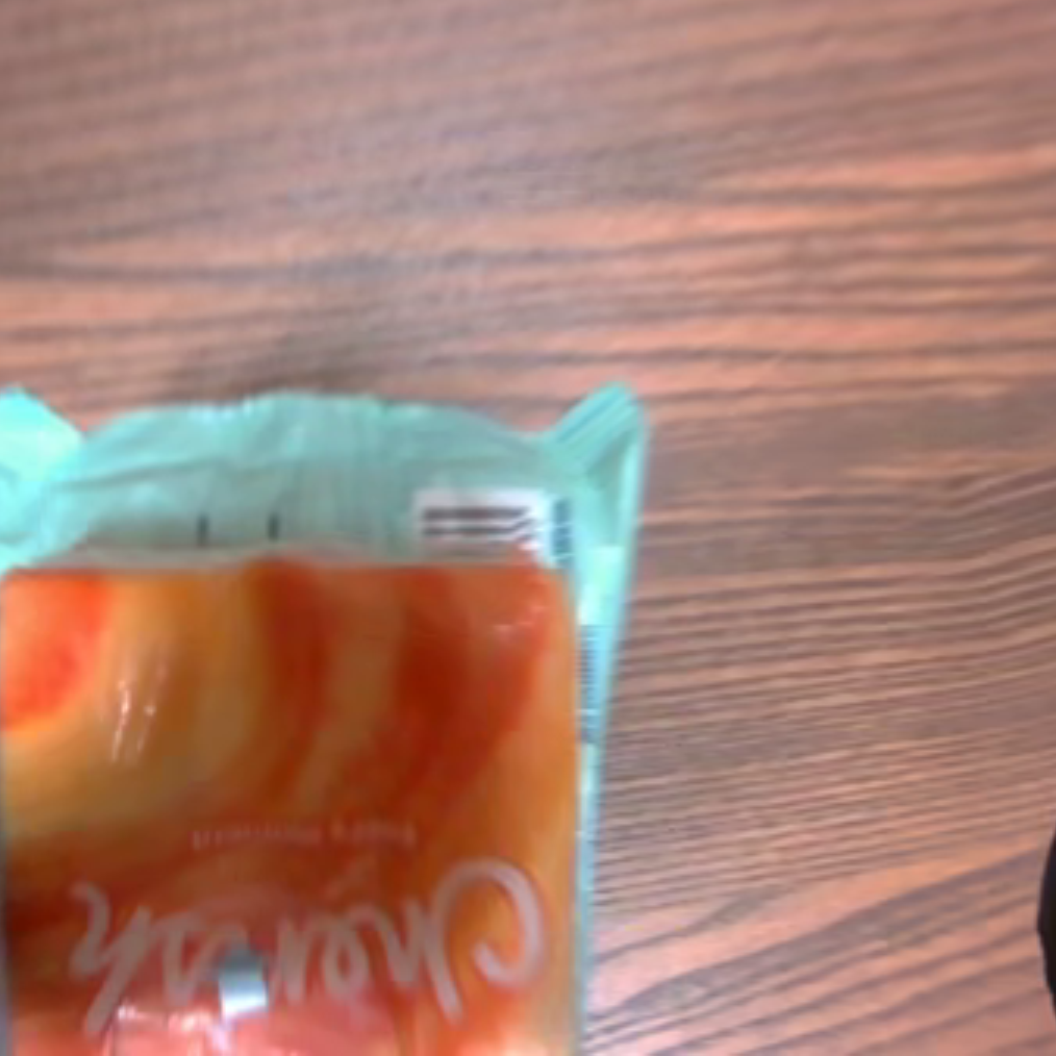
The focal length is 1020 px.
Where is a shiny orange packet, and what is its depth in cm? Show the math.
Pixel: (288, 723)
Opposite edges: (1, 806), (576, 806)
Size in the image = 576 − 1 = 575 px
Physical size ≈ 5.0 cm
Depth = focal length × physical size ÷ size in the image = 1020 × 5.0 ÷ 575 = 8.9 cm
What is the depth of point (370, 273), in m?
0.21
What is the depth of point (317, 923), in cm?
8.7
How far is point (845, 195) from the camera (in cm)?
22.5
